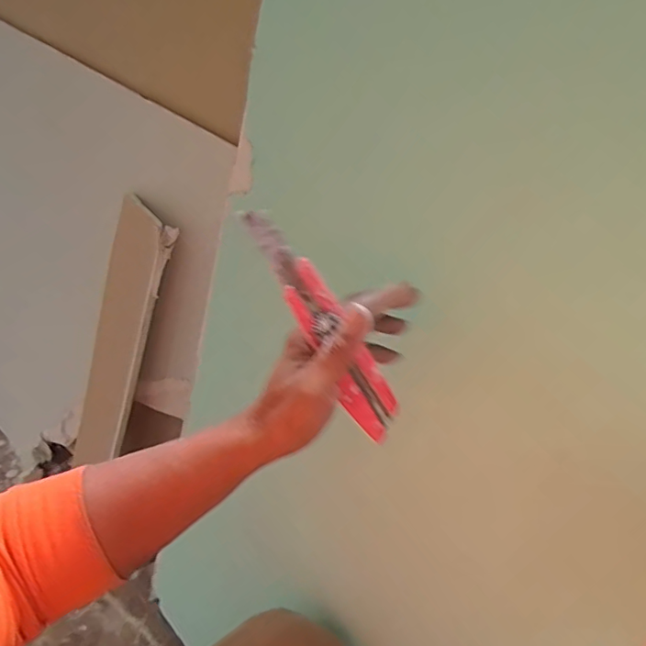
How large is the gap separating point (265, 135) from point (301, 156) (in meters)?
0.056

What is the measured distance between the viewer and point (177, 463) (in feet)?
1.233

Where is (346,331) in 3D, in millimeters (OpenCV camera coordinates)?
(15, 6, 347)

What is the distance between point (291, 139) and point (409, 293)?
0.321 meters

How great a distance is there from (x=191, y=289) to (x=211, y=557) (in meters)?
0.492

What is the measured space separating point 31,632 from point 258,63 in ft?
1.799

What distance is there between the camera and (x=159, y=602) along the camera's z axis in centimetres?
89.1

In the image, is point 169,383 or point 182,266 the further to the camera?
point 169,383

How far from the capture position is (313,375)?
0.349 meters

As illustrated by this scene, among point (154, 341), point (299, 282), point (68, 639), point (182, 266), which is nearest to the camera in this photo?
point (299, 282)

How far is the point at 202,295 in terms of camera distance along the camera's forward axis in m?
0.703

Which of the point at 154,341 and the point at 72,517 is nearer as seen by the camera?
the point at 72,517

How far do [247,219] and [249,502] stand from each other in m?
0.695

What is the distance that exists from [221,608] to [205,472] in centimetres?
63.2

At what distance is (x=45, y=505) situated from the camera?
0.368m

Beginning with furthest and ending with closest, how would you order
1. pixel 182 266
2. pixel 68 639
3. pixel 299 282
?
pixel 68 639 → pixel 182 266 → pixel 299 282

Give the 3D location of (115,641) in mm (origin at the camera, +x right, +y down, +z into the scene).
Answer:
(-341, 523, 870)

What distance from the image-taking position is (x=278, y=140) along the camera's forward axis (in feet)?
2.040

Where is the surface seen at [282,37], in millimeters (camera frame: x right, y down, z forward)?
(-43, -300, 557)

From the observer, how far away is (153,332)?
0.751m

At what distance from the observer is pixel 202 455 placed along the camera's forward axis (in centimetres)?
37.5

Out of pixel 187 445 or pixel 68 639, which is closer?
pixel 187 445

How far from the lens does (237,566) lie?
0.900m
